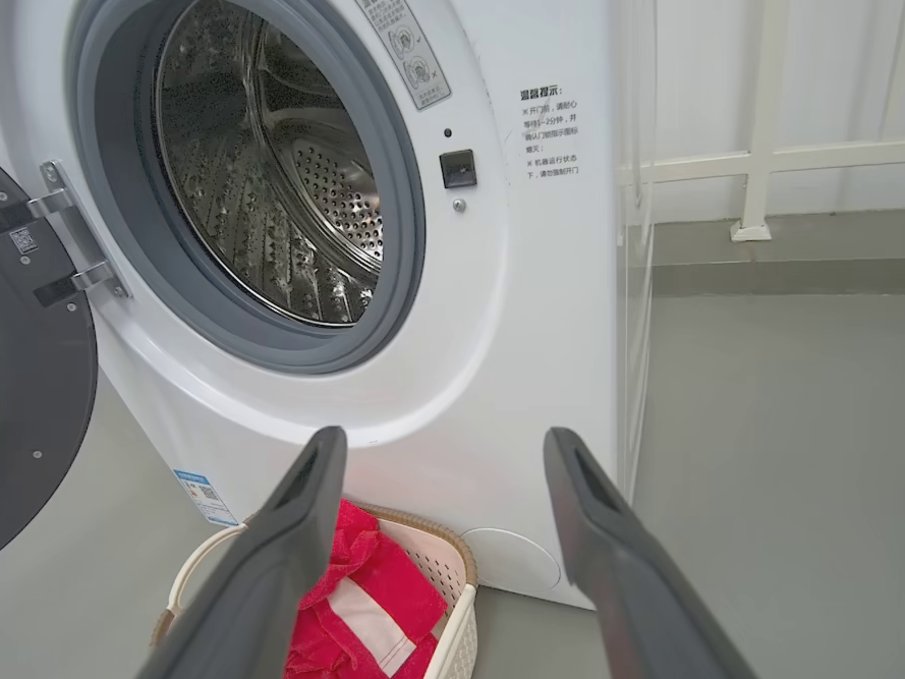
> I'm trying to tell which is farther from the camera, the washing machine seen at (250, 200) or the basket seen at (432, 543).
washing machine
